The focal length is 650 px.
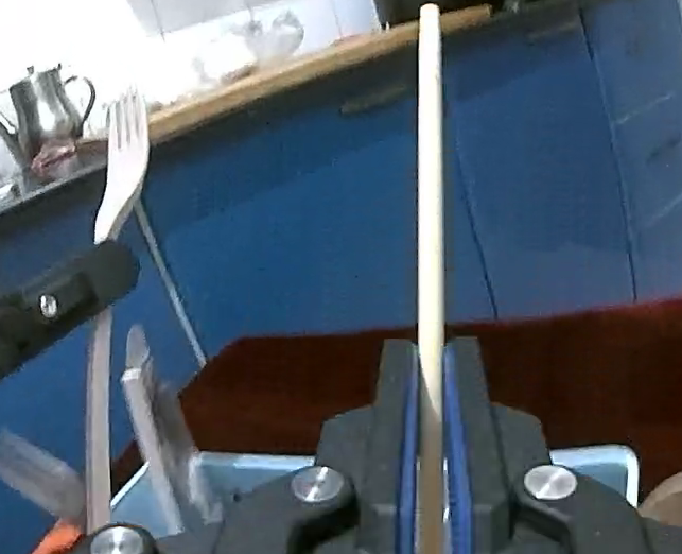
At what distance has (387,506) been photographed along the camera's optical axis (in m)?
0.08

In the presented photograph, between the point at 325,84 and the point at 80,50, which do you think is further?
the point at 80,50

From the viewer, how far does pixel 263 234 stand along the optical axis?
2.679 feet

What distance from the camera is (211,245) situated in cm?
78.4

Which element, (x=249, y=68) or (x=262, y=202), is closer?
(x=262, y=202)

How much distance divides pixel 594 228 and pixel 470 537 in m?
1.19

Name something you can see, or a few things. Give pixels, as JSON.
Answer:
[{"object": "single slim pale wooden chopstick", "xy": [429, 200]}]

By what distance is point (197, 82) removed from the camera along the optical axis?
3.056 feet

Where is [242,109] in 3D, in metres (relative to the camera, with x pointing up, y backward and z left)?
(0.197, -0.759, 0.121)

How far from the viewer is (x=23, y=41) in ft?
3.42

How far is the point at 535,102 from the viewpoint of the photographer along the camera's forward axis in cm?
102.9

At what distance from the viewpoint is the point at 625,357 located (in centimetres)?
38.9

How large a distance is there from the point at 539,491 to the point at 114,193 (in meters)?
0.18

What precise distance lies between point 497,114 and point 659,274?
0.61 meters

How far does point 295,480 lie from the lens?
0.08 m

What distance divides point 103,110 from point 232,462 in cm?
103.2

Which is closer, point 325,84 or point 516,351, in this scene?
point 516,351

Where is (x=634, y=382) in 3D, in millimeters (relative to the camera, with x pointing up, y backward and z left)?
(-68, -362, -175)
